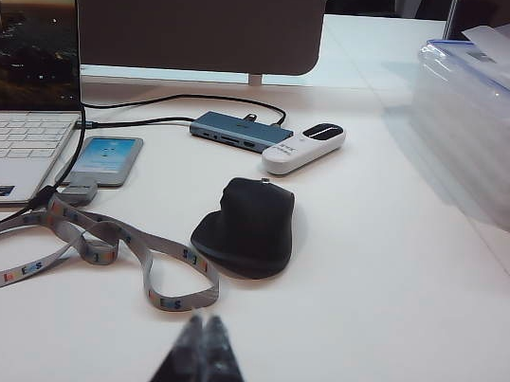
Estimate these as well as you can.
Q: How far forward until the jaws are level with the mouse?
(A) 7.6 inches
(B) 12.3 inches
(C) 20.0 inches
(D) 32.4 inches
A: A
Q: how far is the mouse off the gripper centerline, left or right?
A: Right by 0.3 inches
